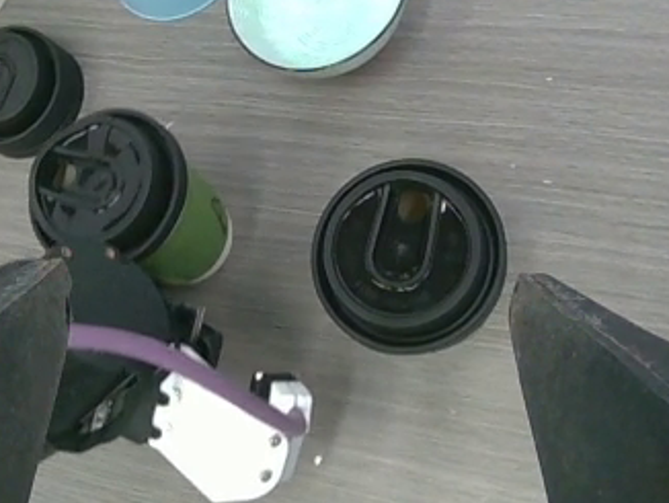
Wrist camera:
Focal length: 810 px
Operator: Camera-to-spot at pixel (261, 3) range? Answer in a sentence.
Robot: The spot at pixel (261, 3) sits about 0.495 m away.
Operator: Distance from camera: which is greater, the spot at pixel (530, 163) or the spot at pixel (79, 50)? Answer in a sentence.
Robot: That's the spot at pixel (79, 50).
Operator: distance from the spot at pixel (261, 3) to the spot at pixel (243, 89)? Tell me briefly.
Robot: ~0.061 m
